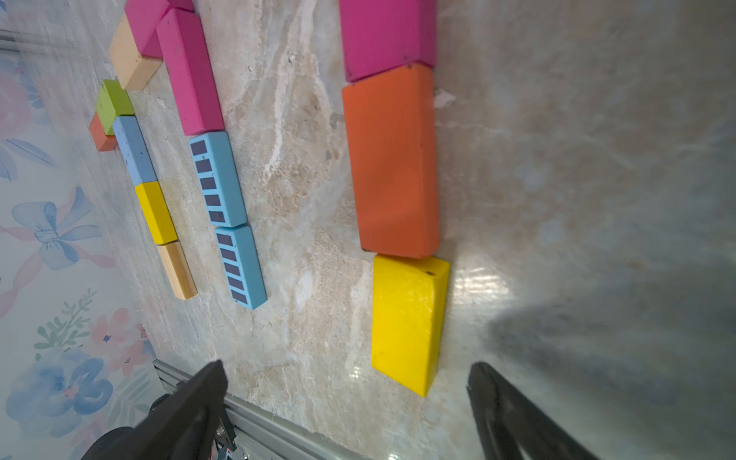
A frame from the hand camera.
Question: Estimate the true distance between pixel (69, 349) and pixel (370, 67). [m]
Answer: 0.802 m

Question: What distance is there between pixel (513, 338) and pixel (631, 33) (m)?
Answer: 0.092 m

Question: Of the two, pixel (370, 67) and pixel (69, 349), which is closest to the camera?
Answer: Pixel (370, 67)

Question: For this image, determine the depth of pixel (631, 33). [m]
Answer: 0.063 m

Question: How much is the distance from pixel (221, 440) to pixel (316, 350) (m)?
Answer: 0.314 m

Question: How far is pixel (91, 279) from where the picture was taken (m)?
Answer: 0.581 m

